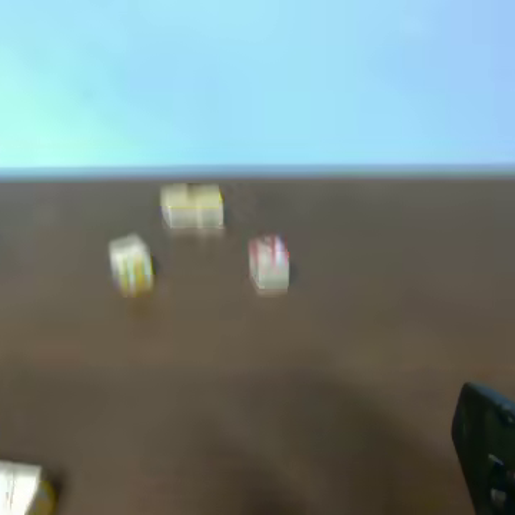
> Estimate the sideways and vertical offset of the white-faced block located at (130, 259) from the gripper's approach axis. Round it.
Go 8cm to the left and 10cm down.
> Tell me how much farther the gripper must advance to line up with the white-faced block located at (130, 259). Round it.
Roughly 30cm.
